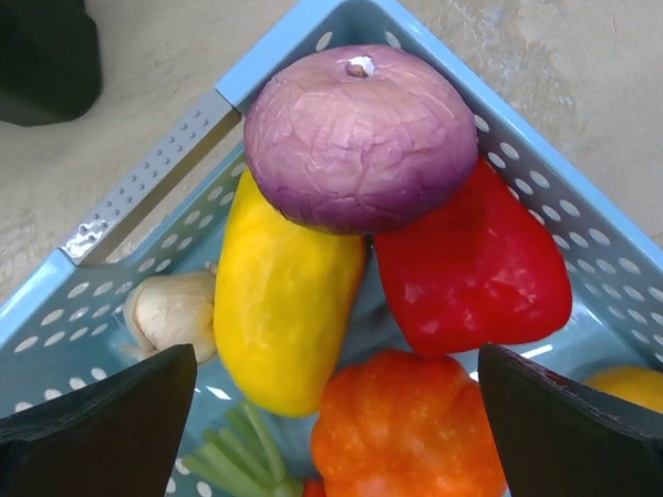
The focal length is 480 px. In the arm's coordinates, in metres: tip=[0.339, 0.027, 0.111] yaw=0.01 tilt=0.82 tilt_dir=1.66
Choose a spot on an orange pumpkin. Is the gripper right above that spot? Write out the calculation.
Orange pumpkin: at (403, 444)
Where the gripper would land: (347, 331)
Gap right in the image ≈ 0.022 m
Gap up in the image ≈ -0.037 m
Image right, in the arm's axes = (cos(yaw), sin(yaw)) = (cos(0.01), sin(0.01)) = (1.000, 0.010)
Image up, in the arm's axes = (-sin(yaw), cos(yaw)) = (-0.010, 1.000)
Move = gap right × image right + gap up × image up = 0.022 × (1.000, 0.010) + (-0.037) × (-0.010, 1.000) = (0.022, -0.037) m
Target = tip + move = (0.339, 0.027) + (0.022, -0.037) = (0.361, -0.010) m
Length of the move = √(0.022² + (-0.037)²) = 0.043 m
Lined up (within 0.02 m)? 0.043 ≥ 0.02, so no
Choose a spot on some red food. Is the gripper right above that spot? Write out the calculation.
Red food: at (472, 263)
Where the gripper would land: (347, 331)
Gap right in the image ≈ 0.048 m
Gap up in the image ≈ 0.029 m
Image right, in the arm's axes = (cos(yaw), sin(yaw)) = (cos(0.01), sin(0.01)) = (1.000, 0.010)
Image up, in the arm's axes = (-sin(yaw), cos(yaw)) = (-0.010, 1.000)
Move = gap right × image right + gap up × image up = 0.048 × (1.000, 0.010) + 0.029 × (-0.010, 1.000) = (0.048, 0.029) m
Target = tip + move = (0.339, 0.027) + (0.048, 0.029) = (0.387, 0.056) m
Length of the move = √(0.048² + 0.029²) = 0.056 m
Lined up (within 0.02 m)? 0.056 ≥ 0.02, so no
